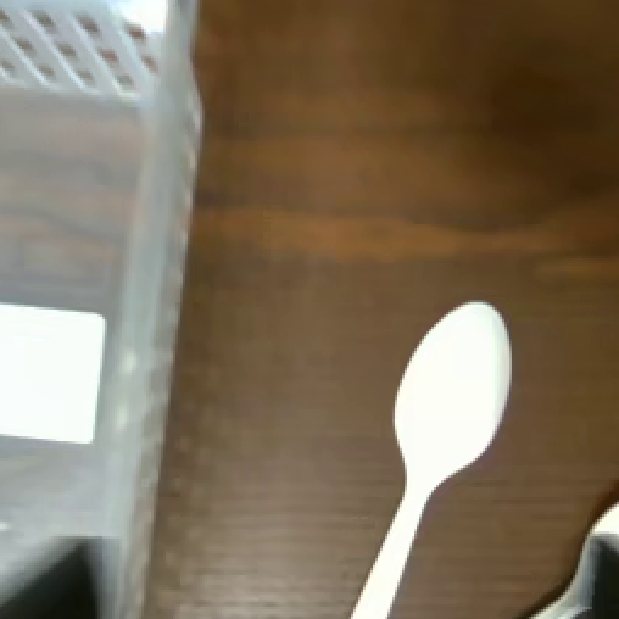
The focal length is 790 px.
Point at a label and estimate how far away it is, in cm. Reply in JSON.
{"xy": [10, 366], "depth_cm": 27.9}
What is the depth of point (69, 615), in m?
0.078
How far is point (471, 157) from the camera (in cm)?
28.6
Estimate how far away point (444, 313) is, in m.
0.283
